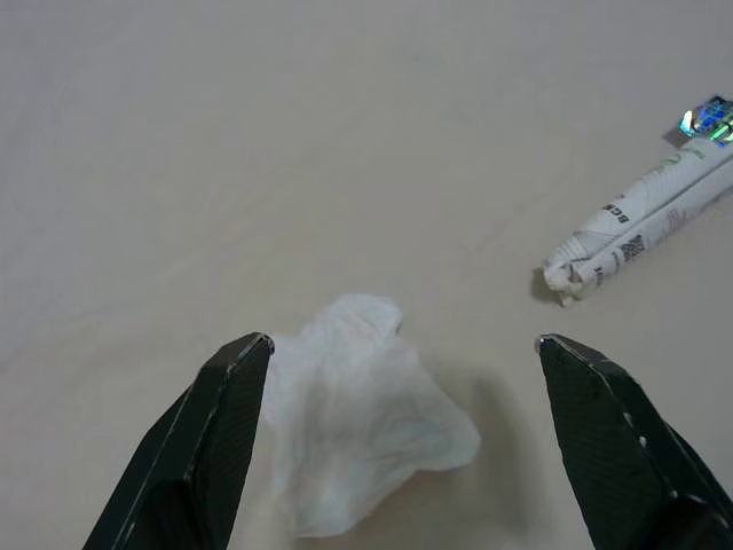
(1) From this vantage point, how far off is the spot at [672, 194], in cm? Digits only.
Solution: 20.1
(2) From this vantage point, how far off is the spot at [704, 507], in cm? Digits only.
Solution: 6.2
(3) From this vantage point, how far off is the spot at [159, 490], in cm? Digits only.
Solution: 6.4
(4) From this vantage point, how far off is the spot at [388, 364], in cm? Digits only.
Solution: 19.9
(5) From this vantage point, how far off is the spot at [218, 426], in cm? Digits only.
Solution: 7.5
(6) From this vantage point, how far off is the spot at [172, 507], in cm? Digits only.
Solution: 6.5
